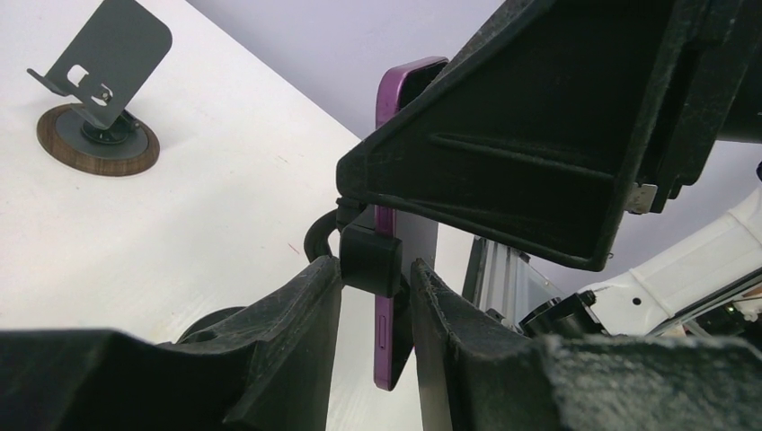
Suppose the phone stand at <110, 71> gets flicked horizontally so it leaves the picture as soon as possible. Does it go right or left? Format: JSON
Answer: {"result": "left"}
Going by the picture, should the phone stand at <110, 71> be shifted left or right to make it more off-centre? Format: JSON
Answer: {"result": "left"}
